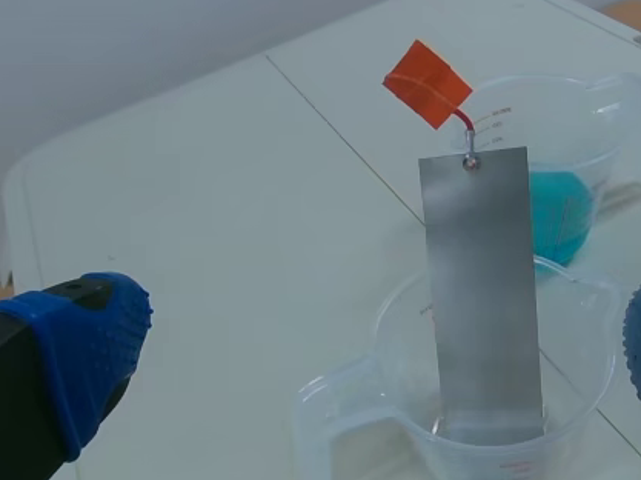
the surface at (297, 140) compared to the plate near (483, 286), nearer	The plate near (483, 286)
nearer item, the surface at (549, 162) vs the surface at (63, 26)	The surface at (549, 162)
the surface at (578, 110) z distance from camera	367 mm
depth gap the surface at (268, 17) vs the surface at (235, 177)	282 mm
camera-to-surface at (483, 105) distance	379 mm
